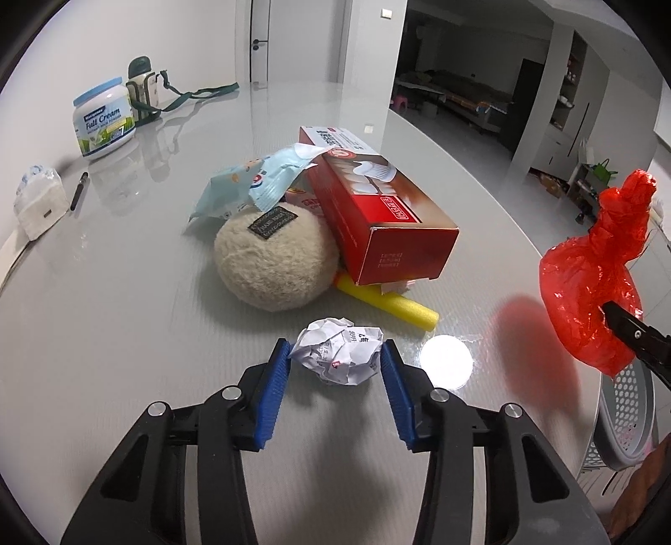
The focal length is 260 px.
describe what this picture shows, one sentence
A gripper with blue fingertips holds a crumpled piece of paper over a glossy pale table with assorted household items on it, while another gripper at the right is by a red plastic bag.
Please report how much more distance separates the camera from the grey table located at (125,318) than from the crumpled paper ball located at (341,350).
roughly 2.0 cm
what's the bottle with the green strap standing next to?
a white tub with a blue lid
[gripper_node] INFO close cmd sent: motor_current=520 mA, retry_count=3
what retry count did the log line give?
3
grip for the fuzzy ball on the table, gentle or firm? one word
Gentle
